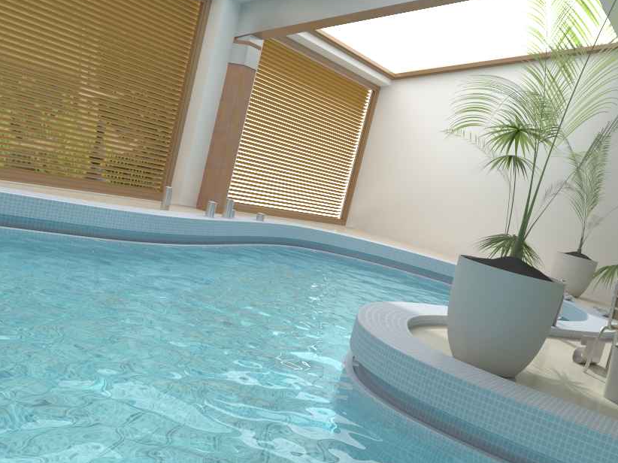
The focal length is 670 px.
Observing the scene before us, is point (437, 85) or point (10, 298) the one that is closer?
point (10, 298)

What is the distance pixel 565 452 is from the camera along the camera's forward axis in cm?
317

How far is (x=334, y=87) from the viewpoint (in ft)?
43.0

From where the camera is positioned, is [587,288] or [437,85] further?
[437,85]

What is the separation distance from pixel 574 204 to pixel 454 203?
8.83 feet

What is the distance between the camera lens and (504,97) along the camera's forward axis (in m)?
12.7

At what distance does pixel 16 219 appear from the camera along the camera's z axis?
633 centimetres

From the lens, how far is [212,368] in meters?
3.67

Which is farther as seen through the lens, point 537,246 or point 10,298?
point 537,246

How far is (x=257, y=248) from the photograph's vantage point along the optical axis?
9196 mm

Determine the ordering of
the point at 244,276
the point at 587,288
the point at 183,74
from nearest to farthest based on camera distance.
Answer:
1. the point at 244,276
2. the point at 183,74
3. the point at 587,288

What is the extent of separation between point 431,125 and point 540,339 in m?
9.90

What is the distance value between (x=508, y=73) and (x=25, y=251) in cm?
993

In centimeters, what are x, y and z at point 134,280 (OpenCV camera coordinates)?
(-141, 40, 536)

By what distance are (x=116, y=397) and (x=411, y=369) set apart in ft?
5.22

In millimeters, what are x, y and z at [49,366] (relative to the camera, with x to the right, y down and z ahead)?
(-1228, 640, 3123)

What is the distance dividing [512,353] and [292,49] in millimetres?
8865

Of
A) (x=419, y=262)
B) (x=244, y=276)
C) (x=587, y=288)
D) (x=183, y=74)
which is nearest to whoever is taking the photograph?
(x=244, y=276)

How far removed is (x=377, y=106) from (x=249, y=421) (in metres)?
11.7

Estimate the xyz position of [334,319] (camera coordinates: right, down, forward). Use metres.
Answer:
(0.22, 0.77, 5.77)

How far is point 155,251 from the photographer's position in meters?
6.95

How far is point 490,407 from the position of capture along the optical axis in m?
3.37

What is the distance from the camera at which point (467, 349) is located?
402cm
